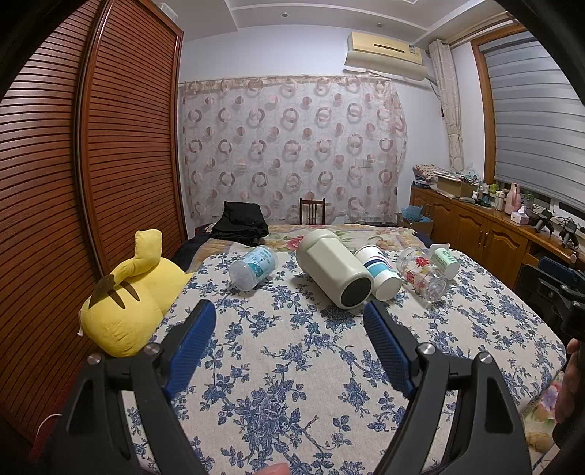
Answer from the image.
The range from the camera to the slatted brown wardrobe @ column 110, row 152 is 23.0 inches.
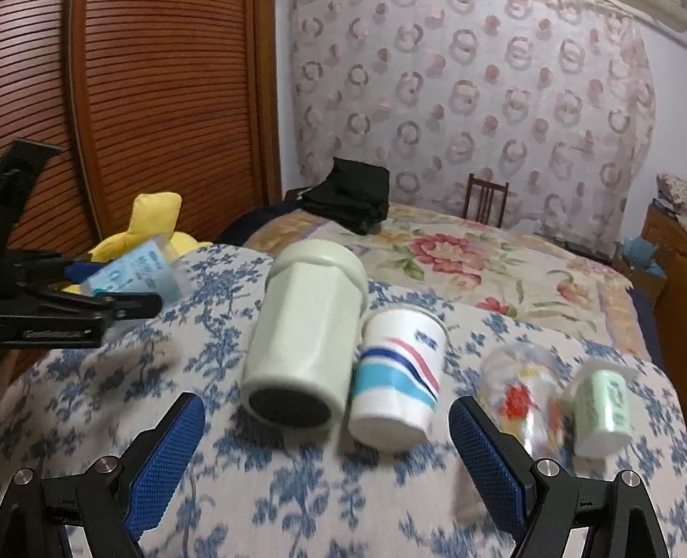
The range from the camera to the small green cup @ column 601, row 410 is 6.7 inches.
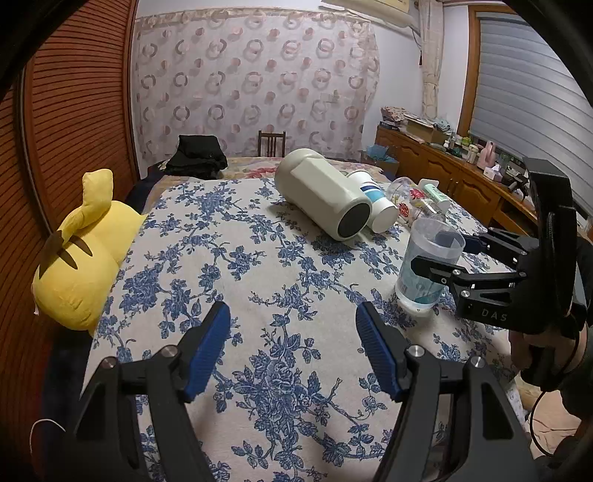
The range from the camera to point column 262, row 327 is 7.4 inches.
